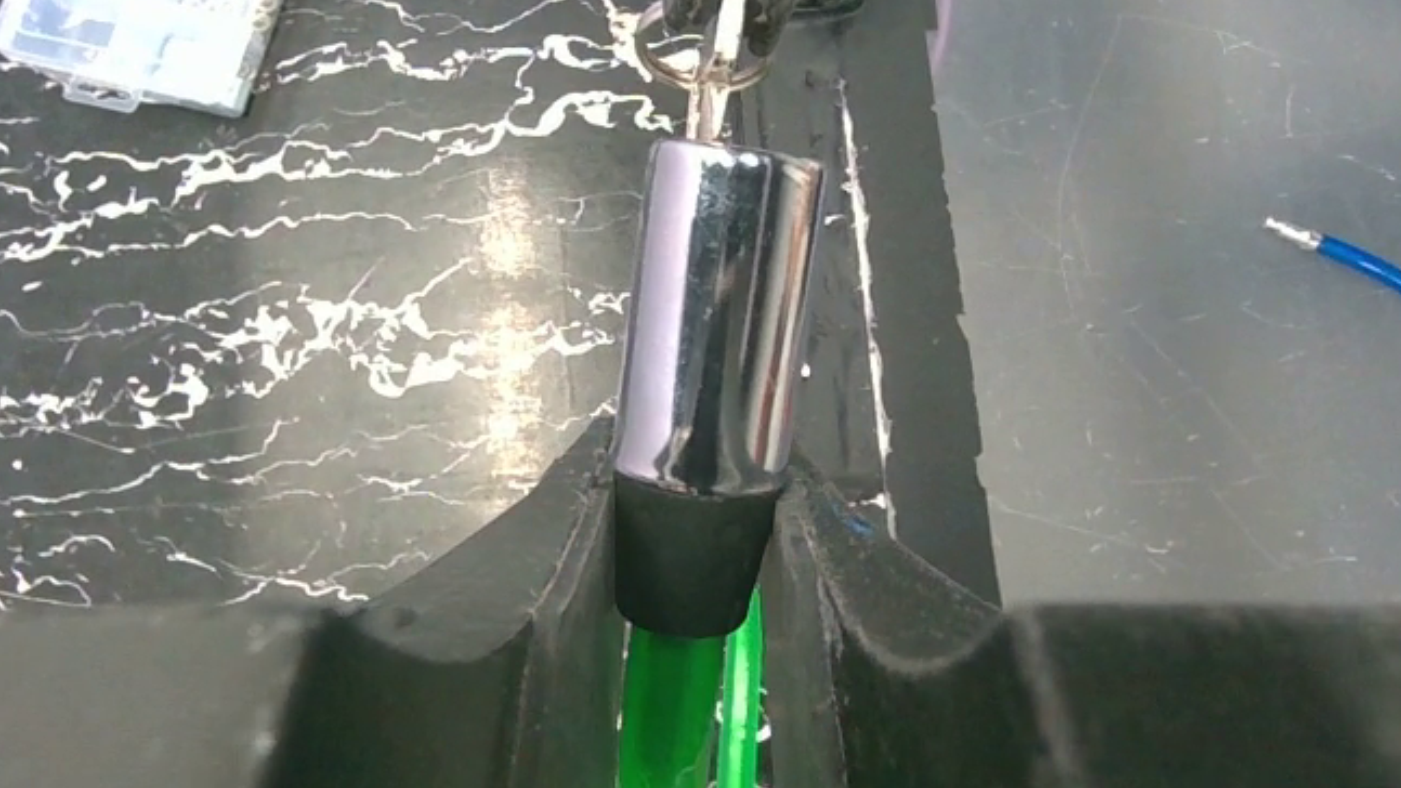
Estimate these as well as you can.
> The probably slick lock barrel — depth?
0.102 metres
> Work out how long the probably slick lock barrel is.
0.056 metres
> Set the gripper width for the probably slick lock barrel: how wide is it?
0.020 metres
